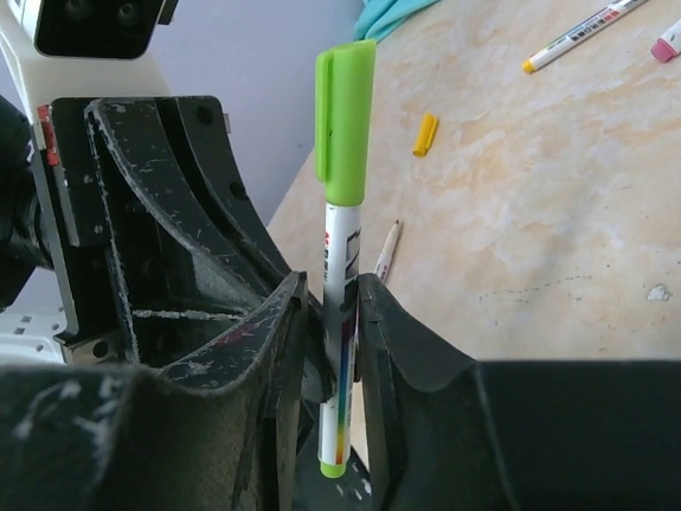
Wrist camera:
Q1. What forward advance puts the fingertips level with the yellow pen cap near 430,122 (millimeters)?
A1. about 258 mm

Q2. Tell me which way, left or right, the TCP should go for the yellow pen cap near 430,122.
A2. right

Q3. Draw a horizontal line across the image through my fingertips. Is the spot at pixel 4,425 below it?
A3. yes

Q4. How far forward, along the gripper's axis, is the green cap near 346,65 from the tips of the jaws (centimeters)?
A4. about 2.2 cm

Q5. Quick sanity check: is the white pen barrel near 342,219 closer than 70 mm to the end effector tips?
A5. yes

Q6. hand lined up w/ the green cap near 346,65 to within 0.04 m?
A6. no

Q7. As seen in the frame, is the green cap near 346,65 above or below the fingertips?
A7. above

